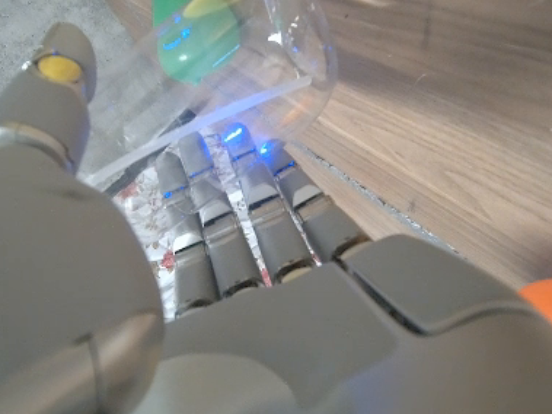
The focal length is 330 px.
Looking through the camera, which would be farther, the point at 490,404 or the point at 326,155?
the point at 326,155

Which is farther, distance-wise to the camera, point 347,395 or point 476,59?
point 476,59

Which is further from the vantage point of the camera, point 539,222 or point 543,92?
point 539,222

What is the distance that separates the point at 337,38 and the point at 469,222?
0.142 meters

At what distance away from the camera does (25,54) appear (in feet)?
2.084

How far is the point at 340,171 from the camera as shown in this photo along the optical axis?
35.3 cm

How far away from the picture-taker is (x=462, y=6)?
0.132 metres

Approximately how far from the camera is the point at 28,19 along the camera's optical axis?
0.610 meters

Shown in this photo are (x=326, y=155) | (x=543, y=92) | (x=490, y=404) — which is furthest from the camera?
(x=326, y=155)

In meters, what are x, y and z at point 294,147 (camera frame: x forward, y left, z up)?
(0.407, -0.020, 0.066)

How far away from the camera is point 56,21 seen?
642 mm

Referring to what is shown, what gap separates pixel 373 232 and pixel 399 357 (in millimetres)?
361

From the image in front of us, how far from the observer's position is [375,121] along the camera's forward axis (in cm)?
23.3

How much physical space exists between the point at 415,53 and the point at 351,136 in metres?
0.112

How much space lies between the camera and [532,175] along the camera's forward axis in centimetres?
16.8

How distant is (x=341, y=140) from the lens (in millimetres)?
298

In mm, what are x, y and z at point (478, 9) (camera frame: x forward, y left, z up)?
(129, -71, 65)

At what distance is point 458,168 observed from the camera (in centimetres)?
20.4

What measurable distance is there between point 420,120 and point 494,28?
70 millimetres

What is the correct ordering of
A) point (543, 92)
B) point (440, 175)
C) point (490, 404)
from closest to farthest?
point (490, 404), point (543, 92), point (440, 175)

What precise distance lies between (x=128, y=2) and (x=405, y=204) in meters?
0.525

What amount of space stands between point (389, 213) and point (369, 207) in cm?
3.4

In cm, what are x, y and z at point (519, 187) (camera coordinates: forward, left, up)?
(17.9, -11.9, 0.9)
